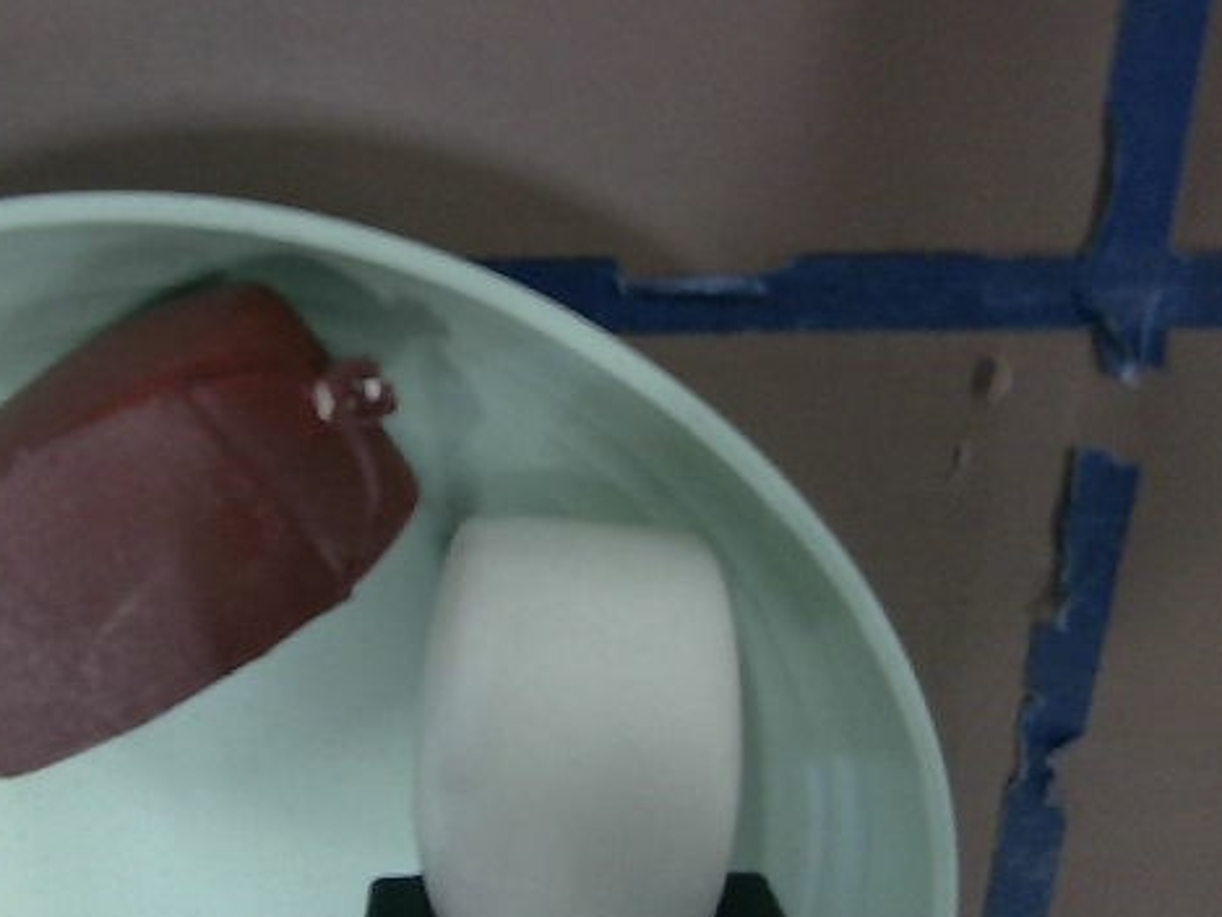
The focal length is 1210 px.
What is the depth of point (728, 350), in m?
0.156
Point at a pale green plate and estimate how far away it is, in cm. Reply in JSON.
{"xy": [868, 769], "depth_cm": 15.6}
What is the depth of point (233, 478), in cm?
12.2
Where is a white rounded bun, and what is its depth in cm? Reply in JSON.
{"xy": [577, 702], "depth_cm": 13.3}
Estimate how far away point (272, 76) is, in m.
0.147
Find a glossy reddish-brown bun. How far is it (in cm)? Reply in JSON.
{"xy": [126, 561], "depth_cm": 12.4}
